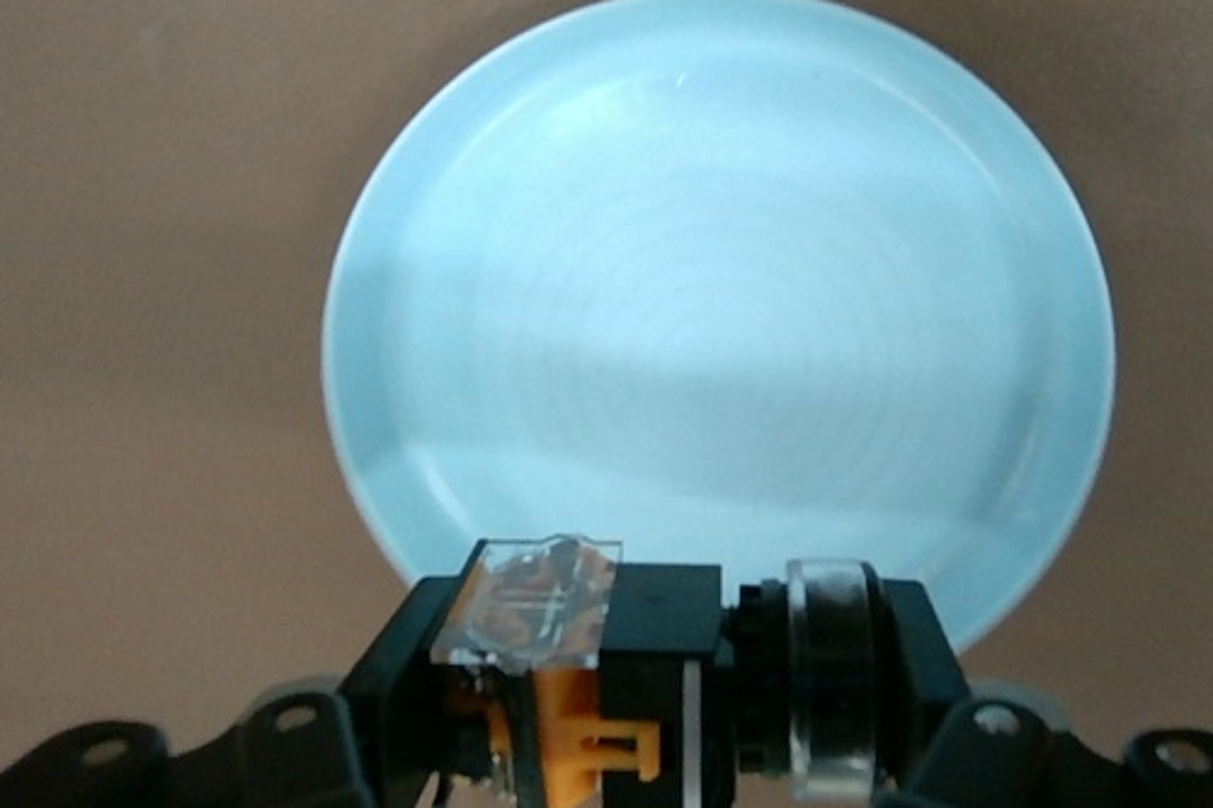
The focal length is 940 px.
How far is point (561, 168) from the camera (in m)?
0.22
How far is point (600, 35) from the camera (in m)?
0.20
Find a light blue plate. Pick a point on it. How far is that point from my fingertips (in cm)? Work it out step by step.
Where the fingertips would meet: at (669, 649), depth ≈ 16.4 cm
Light blue plate: at (716, 277), depth ≈ 22.7 cm
Ahead = object depth - fingertip depth = 22.7 - 16.4 = 6.3 cm
Right of the fingertips ≈ 0.8 cm
Down from the fingertips ≈ -6.6 cm
Total distance = √(ahead² + right² + down²) = √(6.3² + 0.8² + (-6.6)²) = 9.2 cm
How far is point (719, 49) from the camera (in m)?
0.21
